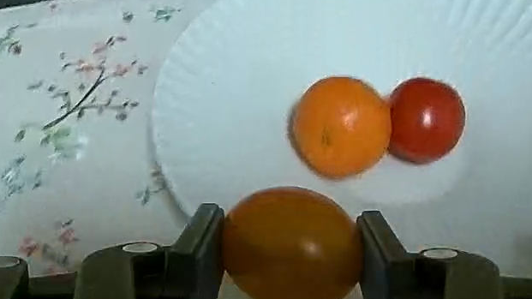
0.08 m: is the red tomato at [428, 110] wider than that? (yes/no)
No.

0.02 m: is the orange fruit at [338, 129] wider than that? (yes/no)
Yes.

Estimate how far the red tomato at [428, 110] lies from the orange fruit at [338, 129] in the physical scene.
0.043 m.

